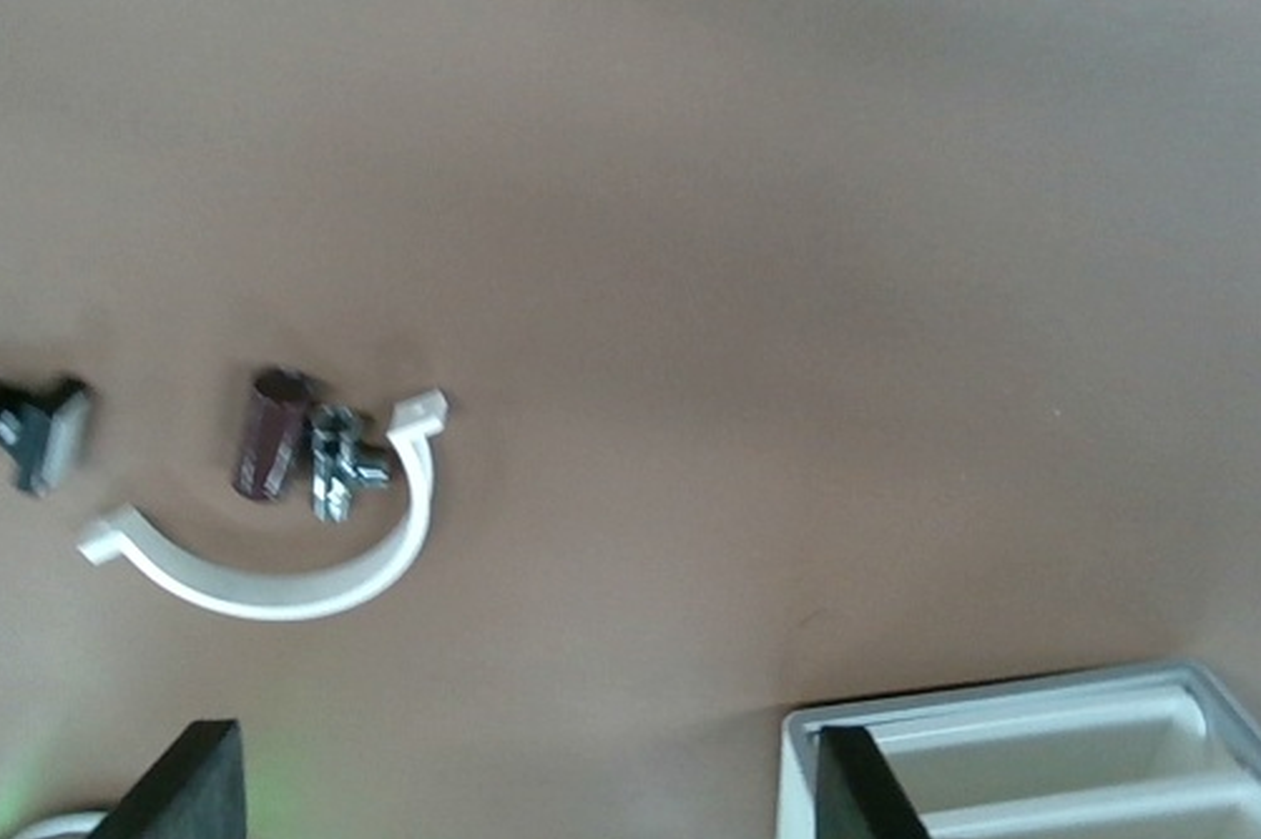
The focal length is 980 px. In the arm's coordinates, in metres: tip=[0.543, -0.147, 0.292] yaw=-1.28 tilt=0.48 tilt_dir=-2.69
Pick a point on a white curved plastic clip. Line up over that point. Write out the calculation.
White curved plastic clip: at (239, 594)
Where the gripper would land: (504, 183)
Error right in the image: about -0.153 m
Error up in the image: about -0.215 m
Image right, in the arm's axes = (cos(yaw), sin(yaw)) = (cos(-1.28), sin(-1.28)) = (0.287, -0.958)
Image up, in the arm's axes = (-sin(yaw), cos(yaw)) = (0.958, 0.287)
Move = error right * image right + error up * image up = -0.153 * (0.287, -0.958) + (-0.215) * (0.958, 0.287) = (-0.250, 0.085) m
Target = tip + move = (0.543, -0.147) + (-0.250, 0.085) = (0.293, -0.062) m
Length of the move = sqrt((-0.250)^2 + 0.085^2) = 0.264 m
Already lined up (within 0.02 m)? 0.264 >= 0.02, so no
